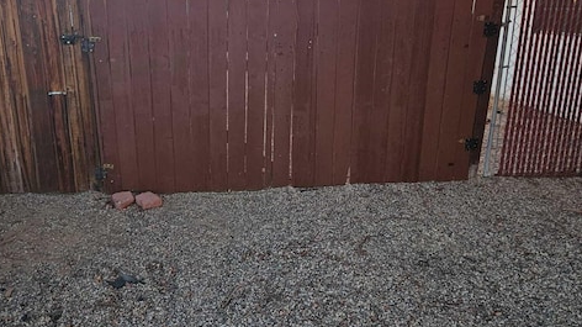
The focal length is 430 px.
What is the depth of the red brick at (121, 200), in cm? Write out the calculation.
Edges: (110, 200), (135, 200)
True span ≈ 21.5 cm
Span in the image = 135 − 110 = 25 px
Distance from the camera = focal length × true span ÷ span in the image = 430 × 21.5 ÷ 25 = 369.8 cm
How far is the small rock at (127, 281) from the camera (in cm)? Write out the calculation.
Edges: (108, 285), (142, 277)
True span ≈ 21.8 cm
Span in the image = √((142 − 108)² + (285 − 277)²) = 35 px
Distance from the camera = focal length × true span ÷ span in the image = 430 × 21.8 ÷ 35 = 267.8 cm
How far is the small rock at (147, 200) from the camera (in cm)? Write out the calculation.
Edges: (134, 201), (163, 201)
True span ≈ 25.0 cm
Span in the image = 163 − 134 = 29 px
Distance from the camera = focal length × true span ÷ span in the image = 430 × 25.0 ÷ 29 = 370.7 cm
